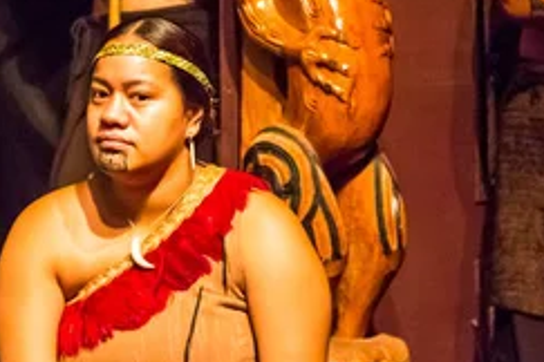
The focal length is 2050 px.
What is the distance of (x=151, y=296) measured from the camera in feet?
10.3

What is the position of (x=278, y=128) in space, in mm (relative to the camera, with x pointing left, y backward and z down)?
(-13, -3845, -99)

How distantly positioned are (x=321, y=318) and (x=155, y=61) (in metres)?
0.47

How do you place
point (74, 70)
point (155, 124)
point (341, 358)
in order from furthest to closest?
point (74, 70)
point (341, 358)
point (155, 124)

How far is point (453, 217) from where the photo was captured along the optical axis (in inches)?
171

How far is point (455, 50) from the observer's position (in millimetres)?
4328

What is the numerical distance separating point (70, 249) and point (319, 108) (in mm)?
810

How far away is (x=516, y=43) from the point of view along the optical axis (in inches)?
169

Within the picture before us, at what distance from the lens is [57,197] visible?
321 cm

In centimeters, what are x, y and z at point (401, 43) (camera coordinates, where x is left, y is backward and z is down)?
(-27, -424, -28)

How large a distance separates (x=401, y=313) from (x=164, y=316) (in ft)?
3.98

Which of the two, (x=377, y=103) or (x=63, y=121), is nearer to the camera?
(x=377, y=103)

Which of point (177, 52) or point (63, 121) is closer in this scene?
point (177, 52)

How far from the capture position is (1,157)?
16.7 feet

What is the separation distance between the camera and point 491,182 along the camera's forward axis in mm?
4373

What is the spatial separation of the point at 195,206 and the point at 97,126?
0.20 m

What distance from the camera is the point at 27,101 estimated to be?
507cm

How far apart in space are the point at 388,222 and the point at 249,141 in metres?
0.31

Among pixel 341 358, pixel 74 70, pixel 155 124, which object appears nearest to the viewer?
pixel 155 124

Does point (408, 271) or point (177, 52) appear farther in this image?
point (408, 271)

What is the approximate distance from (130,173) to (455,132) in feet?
4.47

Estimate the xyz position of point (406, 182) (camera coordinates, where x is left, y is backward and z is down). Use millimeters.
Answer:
(-278, -4257, 2)

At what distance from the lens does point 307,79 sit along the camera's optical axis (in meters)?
3.83
